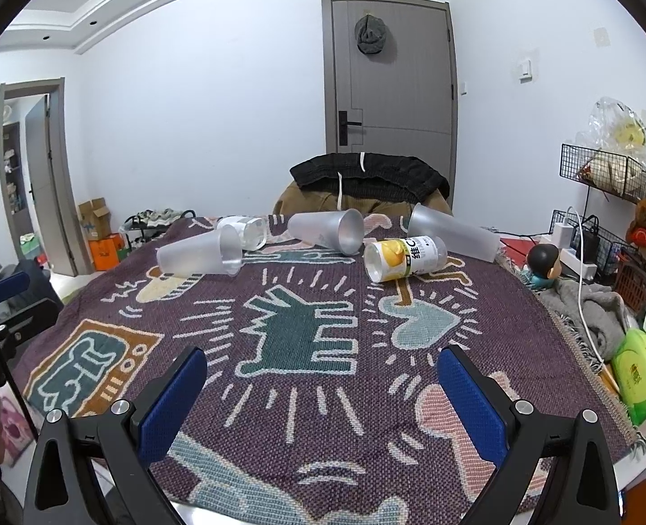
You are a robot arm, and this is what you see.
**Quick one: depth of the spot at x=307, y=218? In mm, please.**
554 mm

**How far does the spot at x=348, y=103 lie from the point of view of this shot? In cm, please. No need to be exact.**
156 cm

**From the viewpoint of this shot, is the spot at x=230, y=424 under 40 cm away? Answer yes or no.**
yes

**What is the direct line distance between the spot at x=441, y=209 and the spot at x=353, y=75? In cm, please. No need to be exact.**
132 cm

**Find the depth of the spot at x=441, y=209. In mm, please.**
695 mm

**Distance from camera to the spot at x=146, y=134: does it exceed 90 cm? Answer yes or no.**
yes

